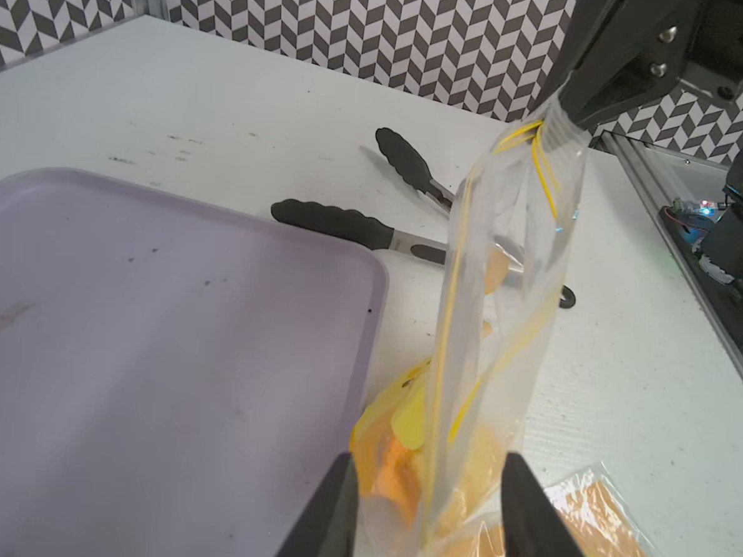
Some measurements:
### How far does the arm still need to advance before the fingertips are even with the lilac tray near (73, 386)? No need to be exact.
9 centimeters forward.

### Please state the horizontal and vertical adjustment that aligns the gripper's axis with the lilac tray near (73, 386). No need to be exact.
It's 17 centimeters to the left and 8 centimeters down.

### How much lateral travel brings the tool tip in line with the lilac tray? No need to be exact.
Looks like 17 centimeters to the left.

